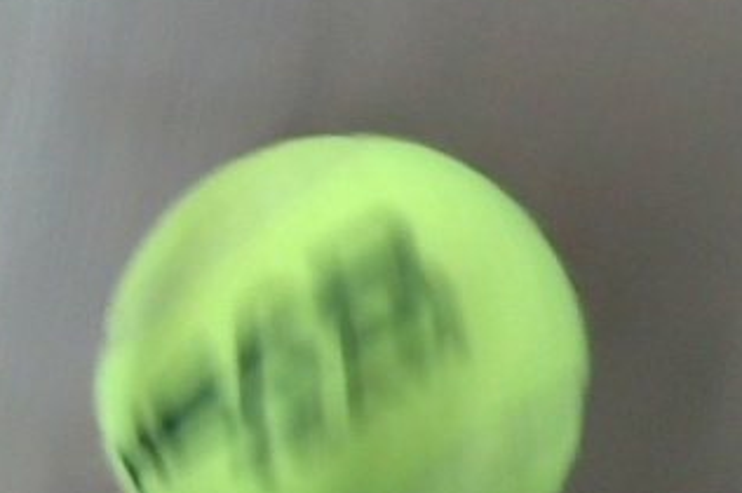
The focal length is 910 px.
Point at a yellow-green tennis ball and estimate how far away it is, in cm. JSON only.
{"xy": [343, 367], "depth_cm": 11.6}
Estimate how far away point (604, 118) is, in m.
0.159
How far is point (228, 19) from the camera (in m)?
0.151
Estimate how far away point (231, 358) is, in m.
0.116
